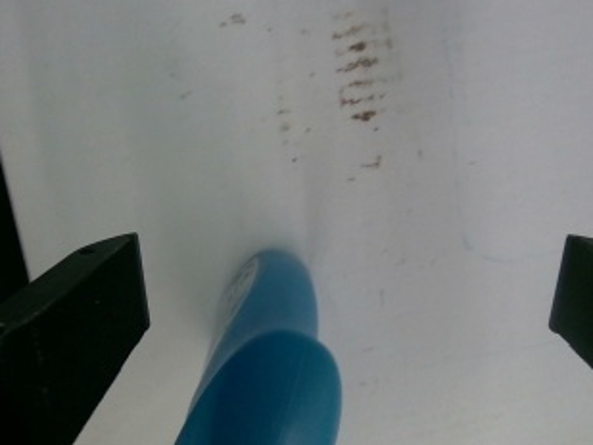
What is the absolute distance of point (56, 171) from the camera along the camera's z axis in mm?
277

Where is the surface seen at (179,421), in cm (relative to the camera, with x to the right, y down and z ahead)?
(-8.6, 14.7, 30.9)

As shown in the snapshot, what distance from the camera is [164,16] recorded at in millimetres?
266

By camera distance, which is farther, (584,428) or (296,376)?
(584,428)

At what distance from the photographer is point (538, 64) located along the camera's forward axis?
28.3 centimetres

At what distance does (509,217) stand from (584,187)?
0.060 metres

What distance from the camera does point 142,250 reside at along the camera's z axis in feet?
0.935

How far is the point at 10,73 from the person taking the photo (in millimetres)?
267

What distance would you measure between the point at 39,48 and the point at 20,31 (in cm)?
1.5

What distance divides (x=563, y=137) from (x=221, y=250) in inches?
10.05

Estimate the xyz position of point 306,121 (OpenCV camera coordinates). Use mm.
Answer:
(7, -68, 281)

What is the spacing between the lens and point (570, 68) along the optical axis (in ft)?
0.932

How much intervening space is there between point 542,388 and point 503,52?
0.255m

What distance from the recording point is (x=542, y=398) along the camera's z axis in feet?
1.052

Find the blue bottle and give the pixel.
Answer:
[273, 369]

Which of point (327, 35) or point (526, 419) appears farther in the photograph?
point (526, 419)

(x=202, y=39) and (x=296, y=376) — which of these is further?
(x=202, y=39)

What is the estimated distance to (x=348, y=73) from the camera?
0.909ft
